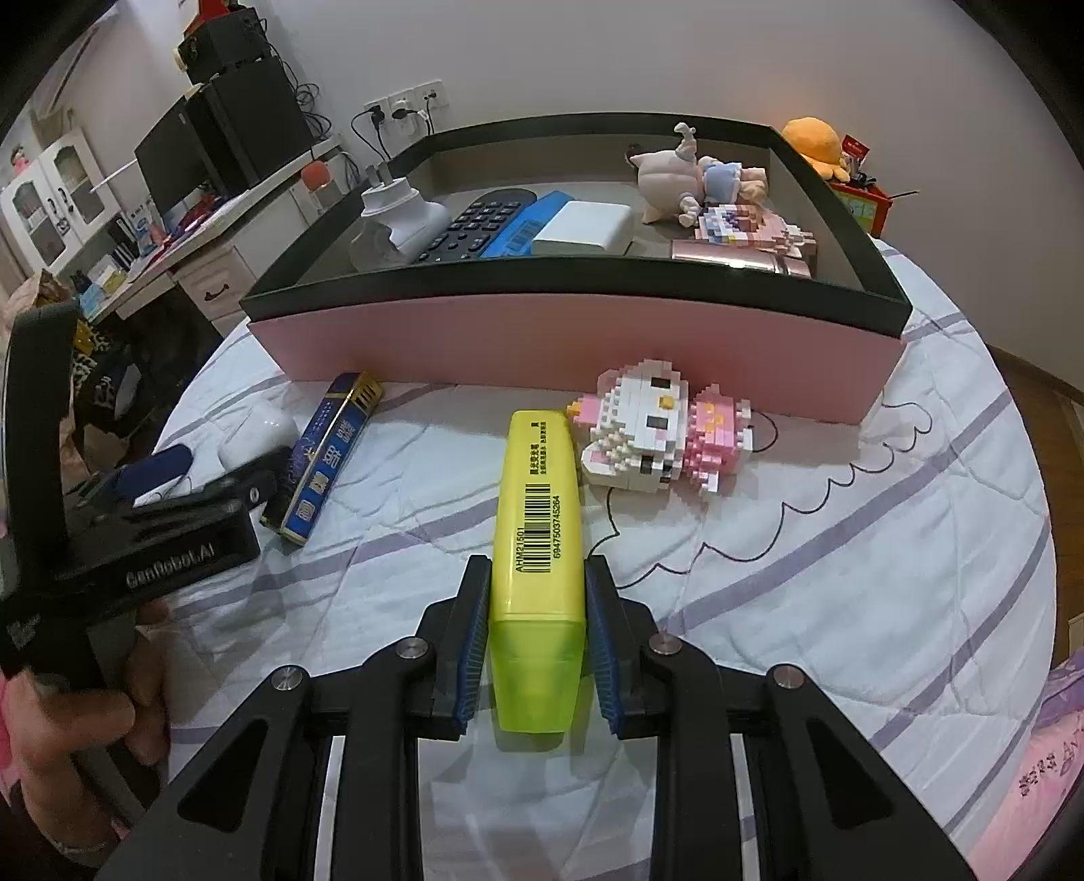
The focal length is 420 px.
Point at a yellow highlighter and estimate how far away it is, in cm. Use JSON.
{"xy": [536, 604], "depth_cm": 10.1}
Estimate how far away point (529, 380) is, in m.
0.161
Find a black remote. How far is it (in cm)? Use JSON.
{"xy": [491, 212], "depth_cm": 21.6}
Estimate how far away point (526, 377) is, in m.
0.159
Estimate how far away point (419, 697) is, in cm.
6.6
